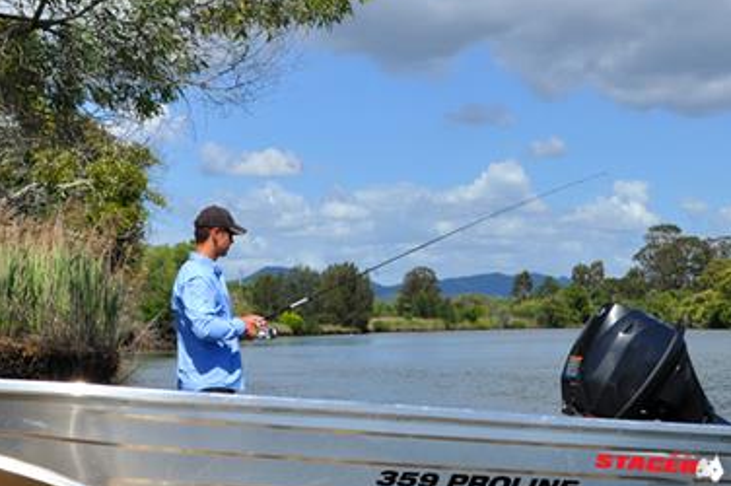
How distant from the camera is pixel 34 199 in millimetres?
16002

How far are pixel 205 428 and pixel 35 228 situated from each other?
10072mm

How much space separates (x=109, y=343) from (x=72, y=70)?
13.2ft

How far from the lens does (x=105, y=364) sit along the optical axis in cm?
1573

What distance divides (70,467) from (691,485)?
11.4 ft

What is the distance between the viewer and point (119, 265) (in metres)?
18.4

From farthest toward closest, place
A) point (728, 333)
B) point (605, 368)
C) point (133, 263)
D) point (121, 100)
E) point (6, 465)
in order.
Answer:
point (728, 333)
point (133, 263)
point (121, 100)
point (605, 368)
point (6, 465)

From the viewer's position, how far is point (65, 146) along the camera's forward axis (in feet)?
47.1

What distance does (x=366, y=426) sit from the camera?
611 cm

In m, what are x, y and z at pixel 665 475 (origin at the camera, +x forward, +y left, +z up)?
(7.00, -1.63, -1.26)

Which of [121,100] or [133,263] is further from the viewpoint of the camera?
[133,263]

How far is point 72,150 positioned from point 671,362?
354 inches

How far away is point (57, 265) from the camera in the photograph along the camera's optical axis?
573 inches

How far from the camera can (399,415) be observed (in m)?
6.14

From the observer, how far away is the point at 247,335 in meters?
6.41

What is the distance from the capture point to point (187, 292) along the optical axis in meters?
6.27

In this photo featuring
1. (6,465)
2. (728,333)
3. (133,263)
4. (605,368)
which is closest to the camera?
(6,465)

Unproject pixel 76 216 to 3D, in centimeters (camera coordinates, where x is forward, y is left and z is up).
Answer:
(1742, 394, 36)

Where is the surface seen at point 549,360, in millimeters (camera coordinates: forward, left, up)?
(38941, -5551, -3565)

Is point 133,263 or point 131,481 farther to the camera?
point 133,263

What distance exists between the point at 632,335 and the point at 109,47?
6.91 metres

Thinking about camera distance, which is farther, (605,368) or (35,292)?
(35,292)

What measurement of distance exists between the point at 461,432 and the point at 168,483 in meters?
1.46
